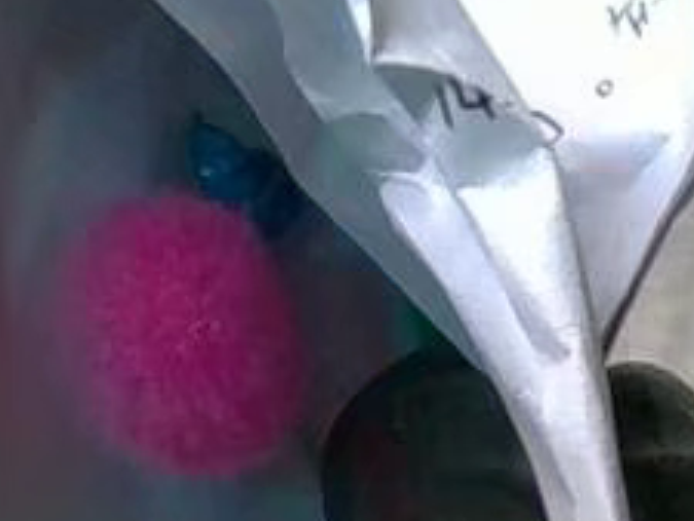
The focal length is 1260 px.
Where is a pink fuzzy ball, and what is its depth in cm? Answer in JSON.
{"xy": [174, 309], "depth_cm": 10.1}
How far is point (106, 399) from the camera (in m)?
0.102
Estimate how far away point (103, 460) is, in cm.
10.4
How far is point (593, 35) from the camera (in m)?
0.111
